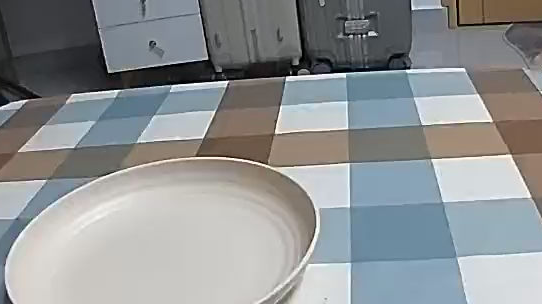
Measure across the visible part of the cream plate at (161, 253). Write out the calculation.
True size ≈ 20.4 cm
Edges: (11, 303), (317, 209)
Size in the image = √((317 − 11)² + (303 − 209)²) = 320 px
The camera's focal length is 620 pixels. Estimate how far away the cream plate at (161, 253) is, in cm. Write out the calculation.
Depth = focal length × true size ÷ size in the image = 620 × 20.4 ÷ 320 = 39.5 cm
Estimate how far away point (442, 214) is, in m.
0.408
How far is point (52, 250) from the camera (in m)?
0.424
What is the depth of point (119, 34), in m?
2.045
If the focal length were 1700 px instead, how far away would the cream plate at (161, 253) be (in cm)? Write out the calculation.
Depth = focal length × true size ÷ size in the image = 1700 × 20.4 ÷ 320 = 108.4 cm
